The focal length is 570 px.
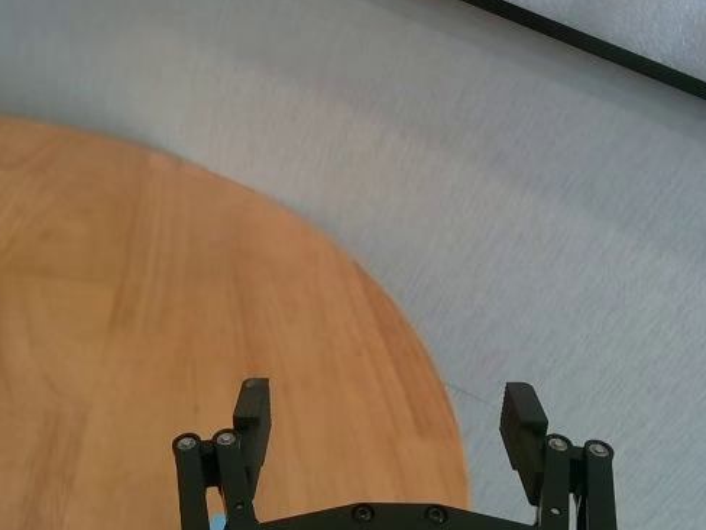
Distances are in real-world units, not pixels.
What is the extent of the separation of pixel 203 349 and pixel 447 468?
0.555 ft

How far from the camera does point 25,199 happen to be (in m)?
0.435

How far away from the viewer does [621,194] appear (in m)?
0.490

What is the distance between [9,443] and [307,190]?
358 mm

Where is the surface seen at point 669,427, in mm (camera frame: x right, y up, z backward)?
(312, -161, -569)

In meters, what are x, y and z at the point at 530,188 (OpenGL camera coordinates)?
(0.158, 0.068, -0.509)

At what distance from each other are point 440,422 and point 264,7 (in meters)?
0.383

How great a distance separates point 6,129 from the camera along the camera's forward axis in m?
0.514

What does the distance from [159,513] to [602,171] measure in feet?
1.386

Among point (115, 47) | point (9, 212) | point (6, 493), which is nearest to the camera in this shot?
point (6, 493)

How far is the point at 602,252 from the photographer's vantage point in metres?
0.515

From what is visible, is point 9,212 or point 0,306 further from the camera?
point 9,212

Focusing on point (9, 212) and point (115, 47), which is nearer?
point (9, 212)

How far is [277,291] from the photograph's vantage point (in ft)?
1.470

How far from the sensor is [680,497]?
23.52 inches

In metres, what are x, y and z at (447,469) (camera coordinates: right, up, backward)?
(0.058, -0.125, -0.352)

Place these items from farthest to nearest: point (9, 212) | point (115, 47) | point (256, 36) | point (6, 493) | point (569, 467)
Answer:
point (115, 47) > point (256, 36) > point (9, 212) > point (6, 493) > point (569, 467)

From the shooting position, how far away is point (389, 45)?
1.609 ft

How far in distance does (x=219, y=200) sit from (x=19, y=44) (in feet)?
0.935

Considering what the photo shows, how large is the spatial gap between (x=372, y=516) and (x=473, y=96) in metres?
0.437

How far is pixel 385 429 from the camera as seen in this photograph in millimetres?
362

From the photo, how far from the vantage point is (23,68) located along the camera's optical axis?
594 mm

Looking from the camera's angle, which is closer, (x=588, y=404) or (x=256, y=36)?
(x=256, y=36)
